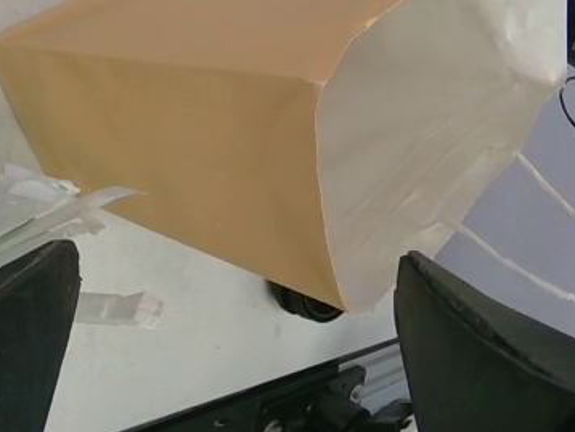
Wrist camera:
[request] What's the sideways correction so the jaws line up with the paper bag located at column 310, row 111 (centimetres)? Number only. Use signs: + is right.
[reply] 2.3
[request] how far in front of the tool tip is the paper bag, along the approach
[centimetres] Number only.
[reply] 7.4
